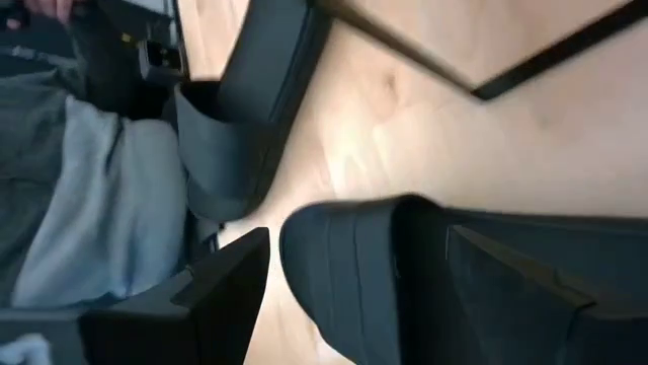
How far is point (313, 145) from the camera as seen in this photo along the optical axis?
268 mm

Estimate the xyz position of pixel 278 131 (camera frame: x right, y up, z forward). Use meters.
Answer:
(-0.039, 0.044, 0.276)

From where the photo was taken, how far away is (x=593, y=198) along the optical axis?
0.15 m

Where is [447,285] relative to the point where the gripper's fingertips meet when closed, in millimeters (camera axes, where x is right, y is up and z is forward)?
(50, -33, 52)

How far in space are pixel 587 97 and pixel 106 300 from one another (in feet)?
2.94

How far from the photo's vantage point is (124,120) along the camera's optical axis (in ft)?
2.56

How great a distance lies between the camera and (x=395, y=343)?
0.520 ft

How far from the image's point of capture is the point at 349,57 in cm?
24.1

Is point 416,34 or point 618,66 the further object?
point 416,34

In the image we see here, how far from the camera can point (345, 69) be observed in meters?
0.24

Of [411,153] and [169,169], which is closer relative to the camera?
[411,153]

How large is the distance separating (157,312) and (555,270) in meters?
0.08

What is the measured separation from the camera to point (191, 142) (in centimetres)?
29.4

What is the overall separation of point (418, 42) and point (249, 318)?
18.9 cm

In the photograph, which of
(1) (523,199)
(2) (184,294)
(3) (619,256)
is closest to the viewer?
(2) (184,294)

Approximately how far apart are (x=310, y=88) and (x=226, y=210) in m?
0.14

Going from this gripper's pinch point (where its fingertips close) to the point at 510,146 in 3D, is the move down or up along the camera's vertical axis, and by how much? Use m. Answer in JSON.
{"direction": "up", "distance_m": 0.038}

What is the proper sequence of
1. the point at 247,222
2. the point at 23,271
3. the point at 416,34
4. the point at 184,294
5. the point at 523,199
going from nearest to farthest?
the point at 184,294
the point at 523,199
the point at 416,34
the point at 247,222
the point at 23,271

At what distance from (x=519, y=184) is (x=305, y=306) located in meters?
0.18

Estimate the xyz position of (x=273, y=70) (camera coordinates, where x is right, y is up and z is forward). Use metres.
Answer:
(-0.042, 0.093, 0.267)

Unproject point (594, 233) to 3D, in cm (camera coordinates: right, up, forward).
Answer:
(11.1, -2.1, 13.2)

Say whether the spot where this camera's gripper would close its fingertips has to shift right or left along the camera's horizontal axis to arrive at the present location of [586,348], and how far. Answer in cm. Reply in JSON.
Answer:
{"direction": "right", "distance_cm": 3.4}

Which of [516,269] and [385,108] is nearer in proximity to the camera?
[516,269]

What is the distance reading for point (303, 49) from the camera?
0.25 meters

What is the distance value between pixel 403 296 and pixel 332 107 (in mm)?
151

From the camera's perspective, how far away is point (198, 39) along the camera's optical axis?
405 millimetres

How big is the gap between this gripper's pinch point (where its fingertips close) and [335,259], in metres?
0.08
